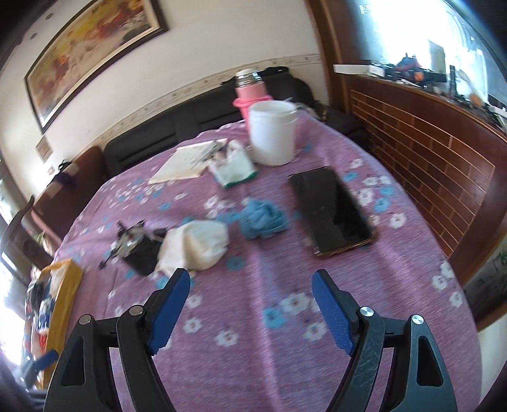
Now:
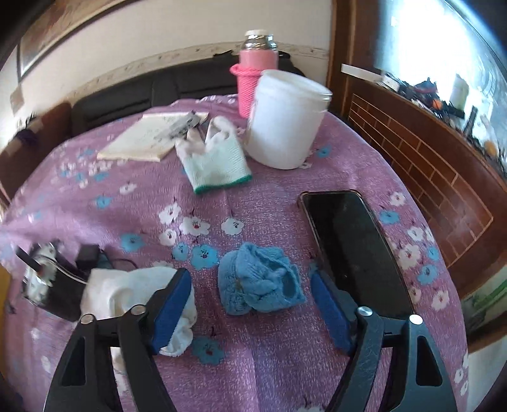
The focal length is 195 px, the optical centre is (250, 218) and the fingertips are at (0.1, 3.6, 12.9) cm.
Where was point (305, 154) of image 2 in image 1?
[292, 152]
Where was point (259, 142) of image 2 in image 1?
[259, 152]
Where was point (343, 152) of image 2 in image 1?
[319, 143]
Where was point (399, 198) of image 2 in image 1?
[358, 162]
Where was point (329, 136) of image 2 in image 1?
[310, 135]
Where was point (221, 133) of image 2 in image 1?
[235, 150]
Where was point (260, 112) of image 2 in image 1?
[255, 133]
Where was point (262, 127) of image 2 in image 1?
[258, 142]
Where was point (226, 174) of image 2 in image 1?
[241, 174]
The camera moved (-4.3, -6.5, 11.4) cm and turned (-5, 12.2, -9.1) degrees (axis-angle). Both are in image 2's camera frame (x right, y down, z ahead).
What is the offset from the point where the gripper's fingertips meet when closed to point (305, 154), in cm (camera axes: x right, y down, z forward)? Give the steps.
Match in image 1: (292, 152)
Lens distortion: small
Without the rotation = (292, 152) rotated by (5, -12.2, 9.1) degrees = (262, 139)
Shift in x = 262 - 305 = -43 px
Pixels from centre = 262 - 250 = 12 px
Depth = (focal length · move right - pixels from centre · move ahead) / shift = (195 · (-4.3) - 12 · 11.4) / (-43) = (-838.5 - 136.8) / (-43) = -975.3 / (-43) = 22.7 cm
Right of the camera ≈ 6.9 cm
Down from the camera ≈ -7.9 cm
Offset = (right, down, depth) - fingertips = (6.9, -7.9, 22.7) - (0.1, 3.6, 12.9) = (6.8, -11.5, 9.8) cm
Between the fingers? no
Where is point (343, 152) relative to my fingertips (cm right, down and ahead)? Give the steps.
Match in image 1: (319, 143)
Lens distortion: large, but it mostly cancels out here
Without the rotation = (319, 143) rotated by (5, -12.2, 9.1) degrees = (288, 136)
Shift in x = 288 - 343 = -55 px
Pixels from centre = 288 - 250 = 38 px
Depth = (focal length · move right - pixels from centre · move ahead) / shift = (195 · (-4.3) - 38 · 11.4) / (-55) = (-838.5 - 433.2) / (-55) = -1271.7 / (-55) = 23.1 cm
Right of the camera ≈ 12.5 cm
Down from the camera ≈ -8.9 cm
Offset = (right, down, depth) - fingertips = (12.5, -8.9, 23.1) - (0.1, 3.6, 12.9) = (12.4, -12.5, 10.2) cm
Between the fingers? no
